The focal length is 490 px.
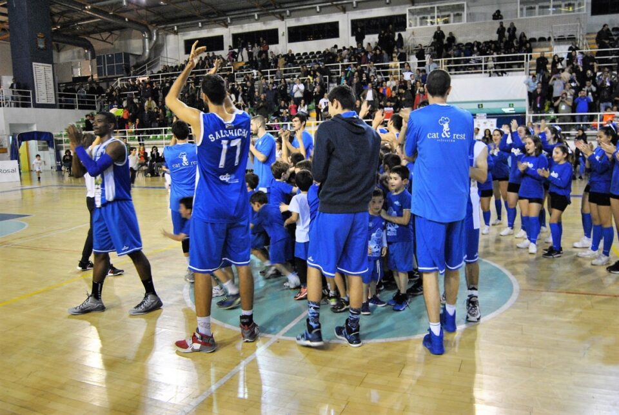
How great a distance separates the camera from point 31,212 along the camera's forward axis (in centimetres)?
1226

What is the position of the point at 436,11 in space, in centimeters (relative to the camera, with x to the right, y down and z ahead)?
(649, -1001, 2486)

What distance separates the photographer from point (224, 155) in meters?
3.77

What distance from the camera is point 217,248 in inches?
153

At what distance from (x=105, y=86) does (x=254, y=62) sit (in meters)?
13.6

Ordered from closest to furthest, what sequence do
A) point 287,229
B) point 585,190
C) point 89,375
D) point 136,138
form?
1. point 89,375
2. point 287,229
3. point 585,190
4. point 136,138

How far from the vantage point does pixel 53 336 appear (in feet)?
14.4

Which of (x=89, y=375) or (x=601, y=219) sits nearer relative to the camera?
(x=89, y=375)

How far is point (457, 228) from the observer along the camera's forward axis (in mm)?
3791

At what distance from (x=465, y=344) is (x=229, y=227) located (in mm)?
2141

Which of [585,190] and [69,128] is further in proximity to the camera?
[585,190]

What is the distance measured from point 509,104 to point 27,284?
1835cm

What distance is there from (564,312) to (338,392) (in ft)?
8.58

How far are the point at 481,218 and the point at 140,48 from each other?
3088 cm

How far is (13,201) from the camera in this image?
47.6 ft

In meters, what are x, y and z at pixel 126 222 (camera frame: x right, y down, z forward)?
(-1.82, 0.15, 4.84)

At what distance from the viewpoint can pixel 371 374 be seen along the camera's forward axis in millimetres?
3477

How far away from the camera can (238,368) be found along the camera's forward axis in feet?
11.9

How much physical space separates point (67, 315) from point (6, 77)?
31692mm

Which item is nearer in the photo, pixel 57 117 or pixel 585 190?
pixel 585 190

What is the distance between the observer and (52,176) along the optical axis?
961 inches

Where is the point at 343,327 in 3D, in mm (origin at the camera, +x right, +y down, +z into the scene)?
(289, 1025, 4148)

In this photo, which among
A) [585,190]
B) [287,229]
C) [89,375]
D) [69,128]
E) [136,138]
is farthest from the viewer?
[136,138]
